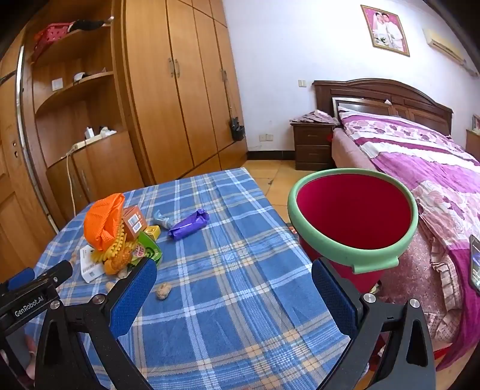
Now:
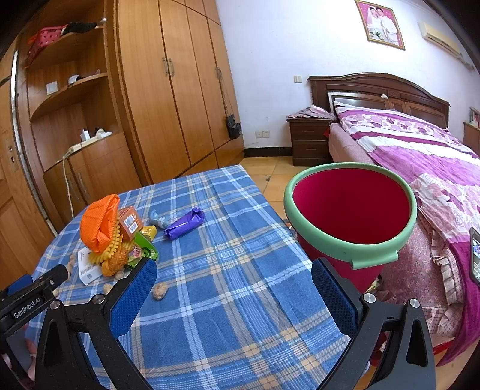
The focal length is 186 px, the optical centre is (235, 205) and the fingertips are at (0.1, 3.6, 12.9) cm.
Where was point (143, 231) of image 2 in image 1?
[147, 231]
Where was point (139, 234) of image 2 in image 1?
[143, 234]
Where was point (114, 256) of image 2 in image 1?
[117, 255]
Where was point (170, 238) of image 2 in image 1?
[174, 238]
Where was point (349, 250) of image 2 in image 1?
[350, 255]
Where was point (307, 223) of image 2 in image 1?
[310, 227]
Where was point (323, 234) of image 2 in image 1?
[325, 238]
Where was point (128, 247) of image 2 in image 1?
[132, 246]
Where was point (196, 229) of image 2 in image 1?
[200, 231]
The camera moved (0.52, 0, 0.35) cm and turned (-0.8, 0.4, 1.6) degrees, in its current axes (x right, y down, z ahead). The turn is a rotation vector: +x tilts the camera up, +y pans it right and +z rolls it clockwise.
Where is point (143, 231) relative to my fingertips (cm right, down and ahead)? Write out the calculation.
Match in image 1: (147, 231)
Lens distortion: small
With the camera's turn undone = (147, 231) rotated by (0.8, -0.4, -1.6) degrees = (146, 231)
Parallax in x = 146 - 143 = 3 px, too small to triangulate
Depth ≈ 29.3 cm
Right of the camera ≈ -16.1 cm
Down from the camera ≈ 4.6 cm
Offset = (right, down, depth) - fingertips = (-16.1, 4.6, 29.3) - (0.1, 3.6, 12.9) = (-16.2, 1.0, 16.4) cm
Between the fingers? no
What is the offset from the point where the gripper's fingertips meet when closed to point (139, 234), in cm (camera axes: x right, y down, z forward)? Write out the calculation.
Match in image 1: (143, 234)
Lens distortion: too large to triangulate
Depth ≈ 25.7 cm
Right of the camera ≈ -14.9 cm
Down from the camera ≈ 4.5 cm
Offset = (right, down, depth) - fingertips = (-14.9, 4.5, 25.7) - (0.1, 3.6, 12.9) = (-15.0, 0.9, 12.8) cm
Between the fingers? no
